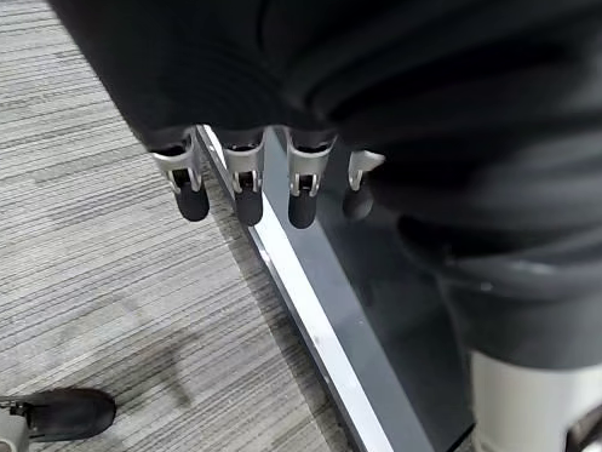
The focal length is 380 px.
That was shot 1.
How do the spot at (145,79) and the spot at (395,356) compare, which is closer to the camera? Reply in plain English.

Between the spot at (145,79) and the spot at (395,356), the one that comes first in depth is the spot at (145,79).

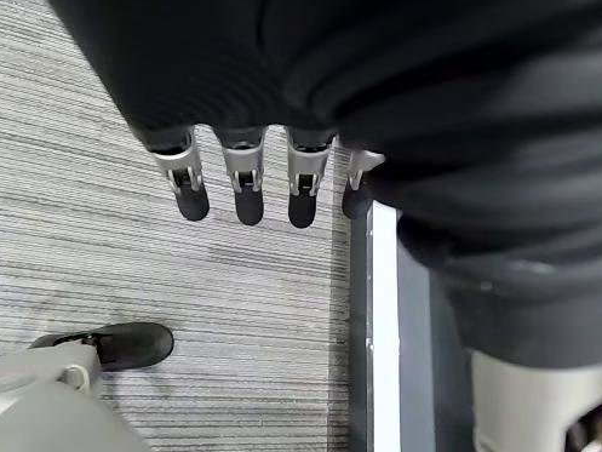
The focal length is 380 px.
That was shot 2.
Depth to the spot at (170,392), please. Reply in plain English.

The camera is separated from the spot at (170,392) by 53.4 cm.

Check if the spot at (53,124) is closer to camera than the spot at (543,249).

Nope

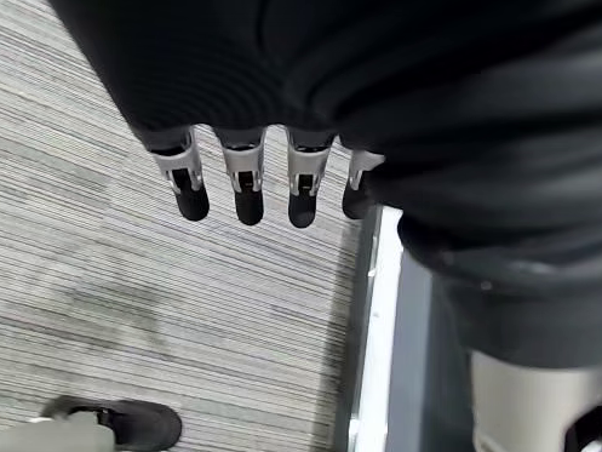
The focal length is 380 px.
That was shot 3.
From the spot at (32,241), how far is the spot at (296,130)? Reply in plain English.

Measured in 3D, the distance from the spot at (32,241) to the spot at (296,130) is 57.0 cm.

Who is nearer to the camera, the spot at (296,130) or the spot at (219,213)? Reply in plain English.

The spot at (296,130) and the spot at (219,213) differ in depth, and the closer of them is the spot at (296,130).

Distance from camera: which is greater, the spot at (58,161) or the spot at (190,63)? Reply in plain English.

Ranking the spot at (58,161) and the spot at (190,63) by depth, the farther comes out as the spot at (58,161).

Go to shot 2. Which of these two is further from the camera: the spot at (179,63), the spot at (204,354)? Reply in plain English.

Depth comparison of the spot at (179,63) and the spot at (204,354): the farther is the spot at (204,354).

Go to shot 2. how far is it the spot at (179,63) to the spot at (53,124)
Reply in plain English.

The actual distance between the spot at (179,63) and the spot at (53,124) is close to 63.5 cm.

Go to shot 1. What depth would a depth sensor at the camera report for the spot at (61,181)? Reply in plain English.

Along the camera's viewing axis, the spot at (61,181) is 56.8 cm out.

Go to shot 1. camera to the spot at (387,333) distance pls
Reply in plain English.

The spot at (387,333) appears at a camera distance of 56.0 cm.

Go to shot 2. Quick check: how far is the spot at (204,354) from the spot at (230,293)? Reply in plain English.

distance from the spot at (204,354) to the spot at (230,293) is roughly 10.4 cm

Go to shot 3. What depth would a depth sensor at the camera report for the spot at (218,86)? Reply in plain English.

The camera's distance to the spot at (218,86) comes out to 7.1 cm.

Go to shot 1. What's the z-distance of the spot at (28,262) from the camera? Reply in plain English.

Seen from the camera, the spot at (28,262) lies at a depth of 51.9 cm.

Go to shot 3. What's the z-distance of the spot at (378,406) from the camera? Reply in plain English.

In camera coordinates, the spot at (378,406) has a depth of 50.8 cm.

